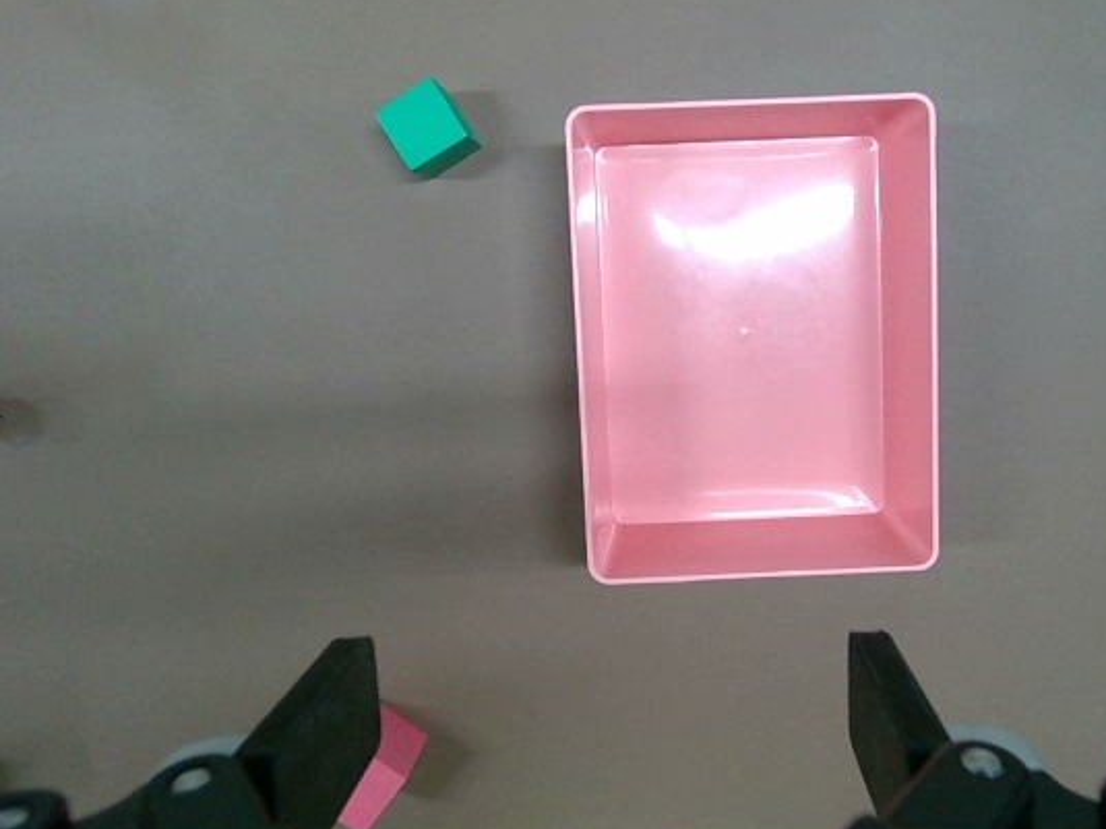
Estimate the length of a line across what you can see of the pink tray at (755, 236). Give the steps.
Actual size ~ 32.5 cm
Edges: (749, 102), (767, 573)
Apparent size = sqrt((767 - 749)**2 + (573 - 102)**2) = 471 px
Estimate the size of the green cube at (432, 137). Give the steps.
Actual size ~ 5.8 cm
Edges: (405, 94), (450, 166)
Apparent size = sqrt((450 - 405)**2 + (166 - 94)**2) = 85 px
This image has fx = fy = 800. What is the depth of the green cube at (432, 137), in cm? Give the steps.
Depth = focal length * actual size / apparent size = 800 * 5.8 / 85 = 54.6 cm
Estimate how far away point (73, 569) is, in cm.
64.8
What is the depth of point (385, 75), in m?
0.606
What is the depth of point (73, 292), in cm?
62.3
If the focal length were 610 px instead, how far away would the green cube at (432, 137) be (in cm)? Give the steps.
Depth = focal length * actual size / apparent size = 610 * 5.8 / 85 = 41.6 cm
